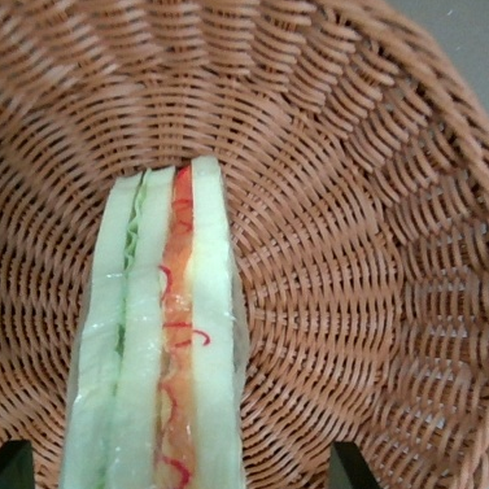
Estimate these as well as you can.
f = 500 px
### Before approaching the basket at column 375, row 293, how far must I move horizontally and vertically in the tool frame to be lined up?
Go 3.3 in right and 1.4 in up.

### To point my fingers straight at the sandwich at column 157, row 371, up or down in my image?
Camera frame says up.

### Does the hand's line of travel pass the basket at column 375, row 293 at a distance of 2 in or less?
no

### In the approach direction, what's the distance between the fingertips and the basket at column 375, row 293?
3.1 in along the approach axis.

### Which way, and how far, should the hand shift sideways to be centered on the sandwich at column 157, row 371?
Should be 0.3 in left.

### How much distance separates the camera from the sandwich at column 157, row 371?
6.0 in from the camera.

